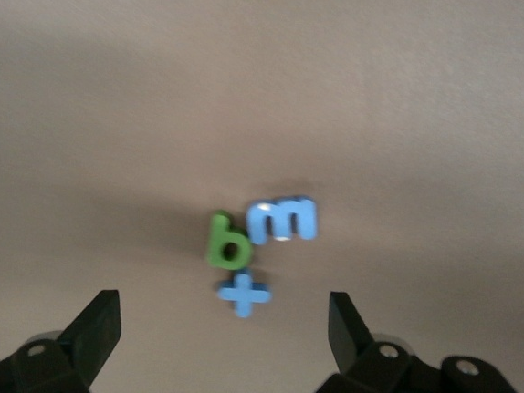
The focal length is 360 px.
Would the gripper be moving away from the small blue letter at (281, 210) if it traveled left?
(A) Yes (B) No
(A)
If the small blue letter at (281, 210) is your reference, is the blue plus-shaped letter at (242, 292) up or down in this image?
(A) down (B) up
(A)
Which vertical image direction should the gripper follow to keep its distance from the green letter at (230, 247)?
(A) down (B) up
(A)
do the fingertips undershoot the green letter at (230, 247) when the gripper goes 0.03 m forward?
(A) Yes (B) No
(A)
